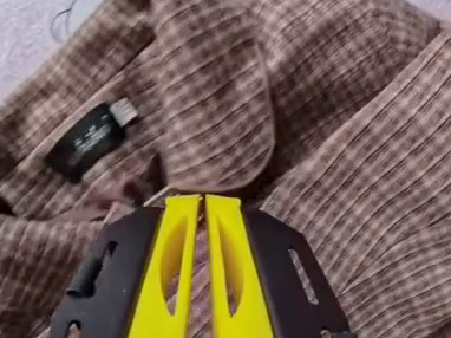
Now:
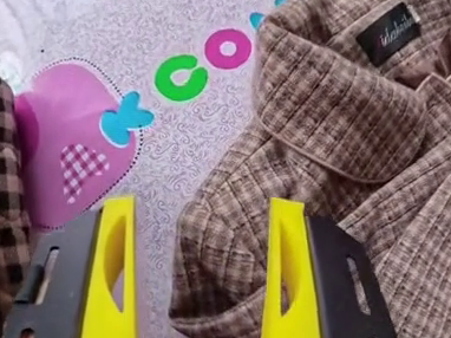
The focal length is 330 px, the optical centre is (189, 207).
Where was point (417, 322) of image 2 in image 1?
out of view
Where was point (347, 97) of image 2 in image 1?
out of view
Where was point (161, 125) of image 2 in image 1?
out of view
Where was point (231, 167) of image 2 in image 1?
out of view
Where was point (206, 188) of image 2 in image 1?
out of view
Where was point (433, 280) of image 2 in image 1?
out of view
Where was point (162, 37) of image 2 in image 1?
out of view
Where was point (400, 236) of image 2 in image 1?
out of view
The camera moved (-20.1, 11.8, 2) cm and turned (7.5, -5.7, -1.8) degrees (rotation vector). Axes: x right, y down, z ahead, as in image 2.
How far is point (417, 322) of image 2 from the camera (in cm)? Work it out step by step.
In image 1: out of view, so can't triangulate
Depth by eye ≈ 18.0 cm
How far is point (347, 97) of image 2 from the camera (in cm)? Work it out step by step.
In image 1: out of view, so can't triangulate
Depth by eye ≈ 17.4 cm
